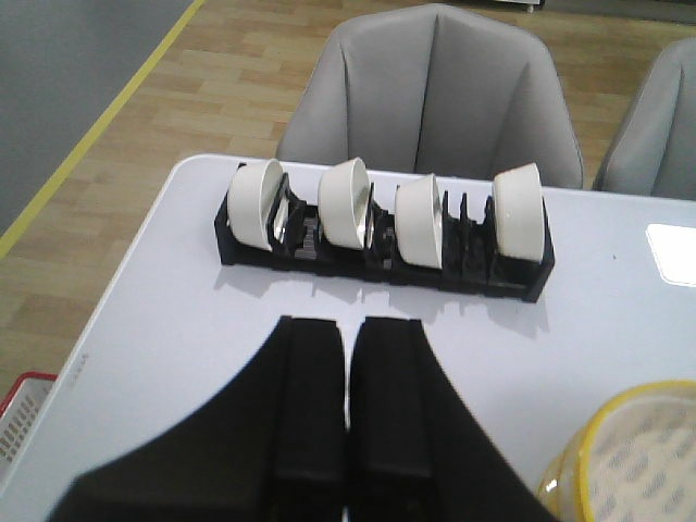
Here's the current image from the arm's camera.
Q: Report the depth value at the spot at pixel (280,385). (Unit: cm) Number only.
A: 8.8
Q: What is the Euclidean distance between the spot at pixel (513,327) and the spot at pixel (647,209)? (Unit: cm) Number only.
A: 31.8
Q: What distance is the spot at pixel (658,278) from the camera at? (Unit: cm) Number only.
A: 69.9
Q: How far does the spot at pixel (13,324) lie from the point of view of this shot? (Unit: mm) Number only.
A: 1536
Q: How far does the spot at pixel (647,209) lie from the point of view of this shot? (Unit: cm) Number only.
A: 78.5
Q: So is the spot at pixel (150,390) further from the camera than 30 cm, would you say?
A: yes
